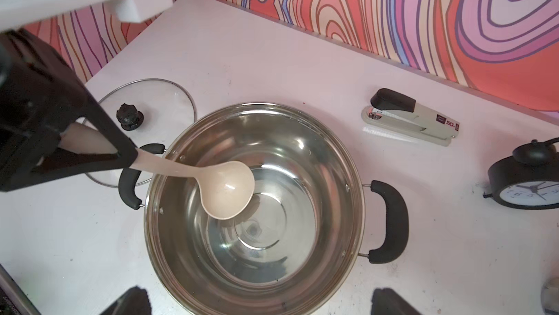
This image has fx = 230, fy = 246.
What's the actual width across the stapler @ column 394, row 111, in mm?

59

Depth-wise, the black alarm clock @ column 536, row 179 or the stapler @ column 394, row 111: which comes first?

black alarm clock

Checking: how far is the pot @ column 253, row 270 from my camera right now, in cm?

35.4

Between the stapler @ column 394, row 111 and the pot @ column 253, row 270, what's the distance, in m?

0.342

